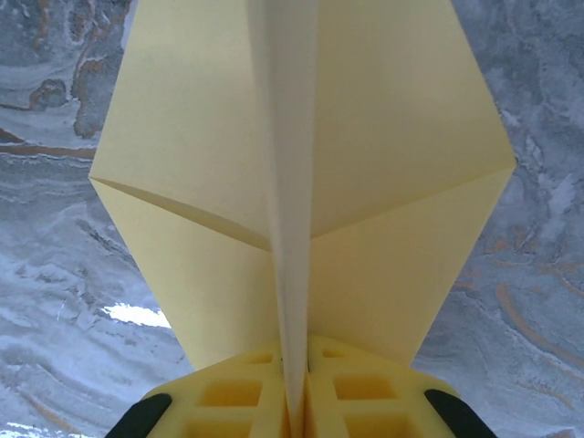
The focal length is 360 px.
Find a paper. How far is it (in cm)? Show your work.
Position in the image: (246, 187)
Edge pixels: (136, 259), (479, 71)
Apparent span = √((479 - 136)² + (259 - 71)²) = 391 px
True span ≈ 9.6 cm
Distance = focal length · true span / apparent span = 360 · 9.6 / 391 = 8.8 cm
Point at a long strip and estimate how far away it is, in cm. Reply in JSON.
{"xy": [283, 26], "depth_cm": 8.2}
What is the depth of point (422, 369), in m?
0.10
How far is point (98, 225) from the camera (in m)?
0.09
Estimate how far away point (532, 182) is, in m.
0.09
